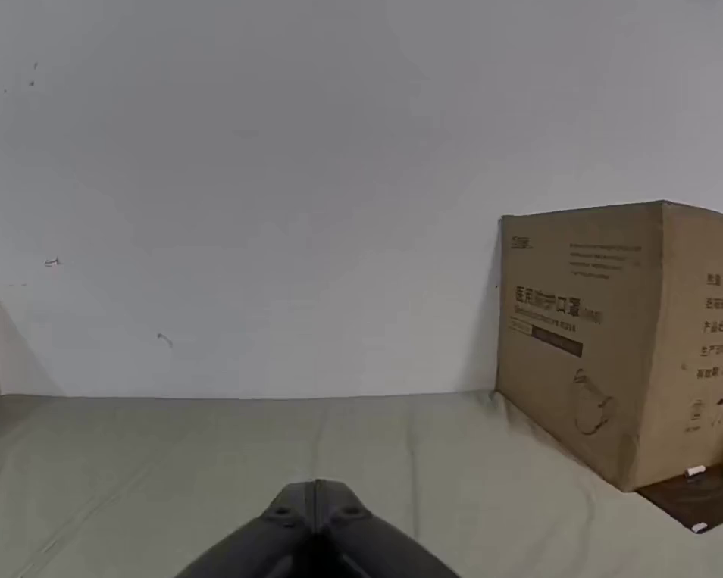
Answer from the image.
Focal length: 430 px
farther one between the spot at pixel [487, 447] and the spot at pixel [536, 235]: The spot at pixel [536, 235]
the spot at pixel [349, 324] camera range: 1119 millimetres
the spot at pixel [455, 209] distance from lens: 1133 millimetres
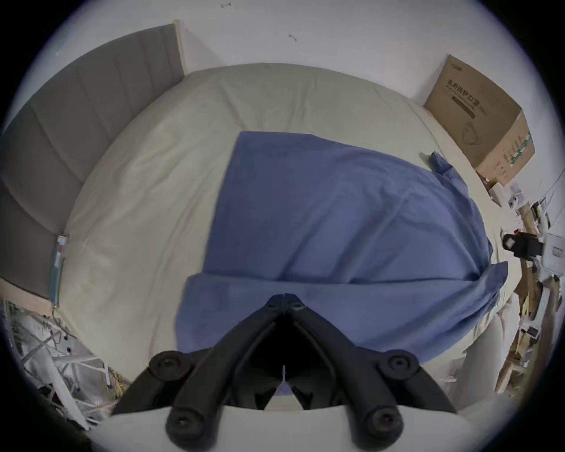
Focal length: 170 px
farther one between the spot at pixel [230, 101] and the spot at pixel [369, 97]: The spot at pixel [369, 97]
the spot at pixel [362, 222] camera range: 213 millimetres
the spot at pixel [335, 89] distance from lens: 438 millimetres
